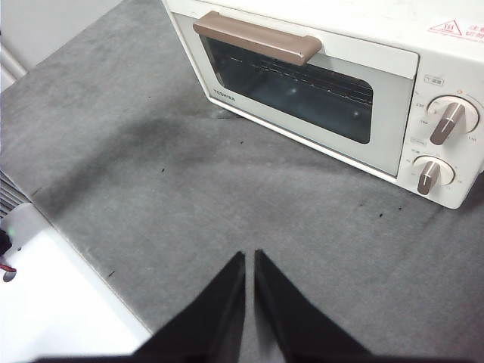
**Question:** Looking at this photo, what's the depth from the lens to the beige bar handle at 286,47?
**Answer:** The camera is separated from the beige bar handle at 286,47 by 29.5 cm.

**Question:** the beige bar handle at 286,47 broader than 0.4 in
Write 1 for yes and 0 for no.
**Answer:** 1

